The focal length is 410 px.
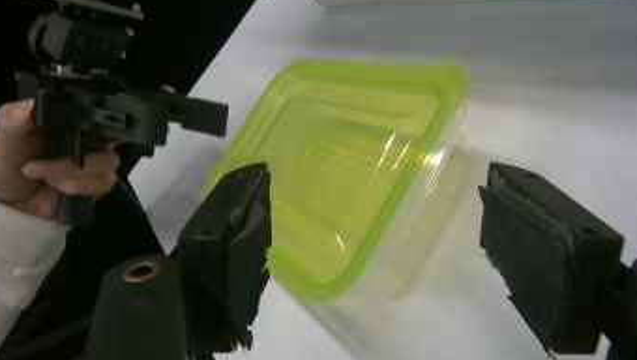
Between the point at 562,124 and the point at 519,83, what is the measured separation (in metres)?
0.035

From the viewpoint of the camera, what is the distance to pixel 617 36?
171 mm

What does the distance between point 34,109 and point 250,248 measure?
25.1cm

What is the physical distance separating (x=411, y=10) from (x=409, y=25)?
0.016 m

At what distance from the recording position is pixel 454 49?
239 millimetres

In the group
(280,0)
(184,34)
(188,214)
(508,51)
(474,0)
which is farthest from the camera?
(184,34)

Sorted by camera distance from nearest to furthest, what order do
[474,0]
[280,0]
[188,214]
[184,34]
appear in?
[474,0] → [188,214] → [280,0] → [184,34]

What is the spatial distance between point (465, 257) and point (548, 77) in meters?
0.095

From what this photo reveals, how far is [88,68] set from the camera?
0.955 feet

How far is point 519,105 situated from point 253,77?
288 millimetres

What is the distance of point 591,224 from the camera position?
0.221 feet

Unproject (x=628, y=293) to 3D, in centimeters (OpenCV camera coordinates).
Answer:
(4.9, 1.8, 6.2)

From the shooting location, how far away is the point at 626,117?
0.154 m

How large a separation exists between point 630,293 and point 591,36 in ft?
0.545

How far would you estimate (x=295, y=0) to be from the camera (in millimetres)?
445

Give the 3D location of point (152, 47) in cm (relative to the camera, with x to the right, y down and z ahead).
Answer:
(-40.9, -32.9, 102.5)

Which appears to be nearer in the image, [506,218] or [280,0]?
[506,218]

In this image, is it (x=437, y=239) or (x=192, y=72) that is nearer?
(x=437, y=239)

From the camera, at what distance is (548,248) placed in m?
0.072

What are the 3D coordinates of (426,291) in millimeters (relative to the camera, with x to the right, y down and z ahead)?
(48, 49, 179)

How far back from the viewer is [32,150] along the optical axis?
0.934ft

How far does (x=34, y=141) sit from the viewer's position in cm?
28.1

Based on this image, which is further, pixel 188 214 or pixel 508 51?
pixel 188 214
